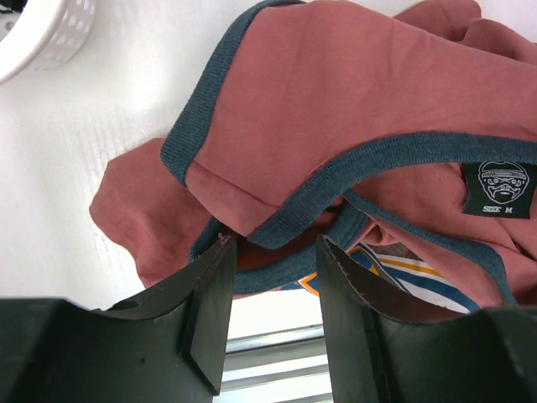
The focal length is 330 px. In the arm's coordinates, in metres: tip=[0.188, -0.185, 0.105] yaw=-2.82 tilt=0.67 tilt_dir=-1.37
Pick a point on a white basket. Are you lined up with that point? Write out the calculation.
White basket: pixel (51, 29)
Where the gripper would land if lowered vertically: (273, 238)
Offset right in the image: about -0.090 m
Offset up in the image: about 0.092 m
Image right, in the arm's axes = (cos(yaw), sin(yaw)) = (cos(-2.82), sin(-2.82)) = (-0.949, -0.316)
Image up, in the arm's axes = (-sin(yaw), cos(yaw)) = (0.316, -0.949)
Move = offset right * image right + offset up * image up = -0.090 * (-0.949, -0.316) + 0.092 * (0.316, -0.949) = (0.114, -0.059) m
Goal = tip + move = (0.188, -0.185) + (0.114, -0.059) = (0.302, -0.244) m
Distance to move = sqrt(0.114^2 + (-0.059)^2) = 0.128 m
Lined up (within 0.02 m)? 0.128 >= 0.02, so no
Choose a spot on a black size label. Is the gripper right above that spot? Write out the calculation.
Black size label: pixel (500, 188)
Where the gripper would land if lowered vertically: (273, 238)
Offset right in the image: about 0.117 m
Offset up in the image: about 0.021 m
Image right, in the arm's axes = (cos(yaw), sin(yaw)) = (cos(-2.82), sin(-2.82)) = (-0.949, -0.316)
Image up, in the arm's axes = (-sin(yaw), cos(yaw)) = (0.316, -0.949)
Move = offset right * image right + offset up * image up = 0.117 * (-0.949, -0.316) + 0.021 * (0.316, -0.949) = (-0.104, -0.057) m
Goal = tip + move = (0.188, -0.185) + (-0.104, -0.057) = (0.084, -0.242) m
Distance to move = sqrt((-0.104)^2 + (-0.057)^2) = 0.119 m
Lined up (within 0.02 m)? 0.119 >= 0.02, so no
